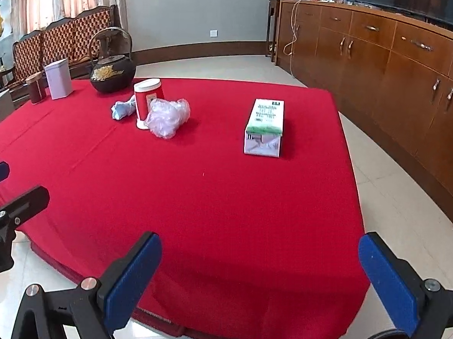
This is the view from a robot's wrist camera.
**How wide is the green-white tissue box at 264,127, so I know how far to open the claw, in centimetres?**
5.2 centimetres

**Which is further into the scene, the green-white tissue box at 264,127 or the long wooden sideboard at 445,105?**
The long wooden sideboard

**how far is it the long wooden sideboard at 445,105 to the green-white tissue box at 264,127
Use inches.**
36.7 inches

